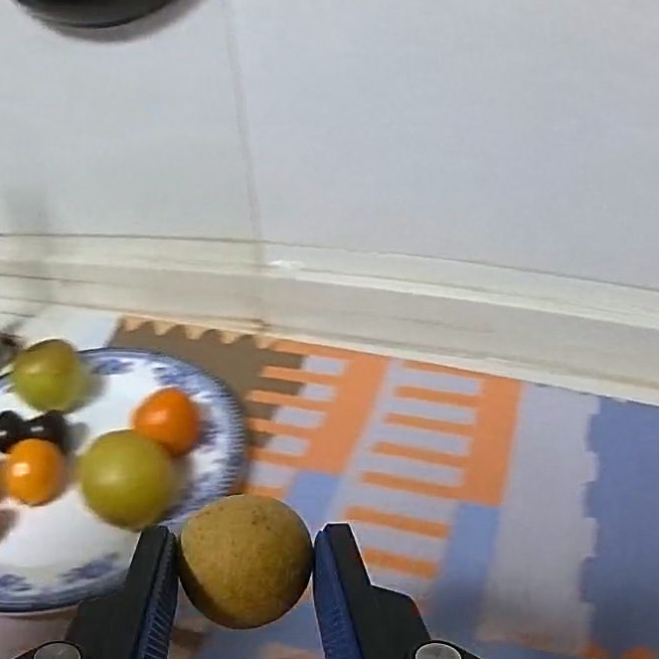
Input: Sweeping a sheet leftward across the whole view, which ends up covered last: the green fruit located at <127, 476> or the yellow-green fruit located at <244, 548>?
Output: the green fruit
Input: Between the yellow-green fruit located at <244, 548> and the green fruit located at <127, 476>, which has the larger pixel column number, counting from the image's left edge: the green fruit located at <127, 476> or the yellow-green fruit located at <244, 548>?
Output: the yellow-green fruit
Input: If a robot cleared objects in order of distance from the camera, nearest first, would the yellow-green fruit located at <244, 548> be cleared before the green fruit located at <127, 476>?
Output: yes
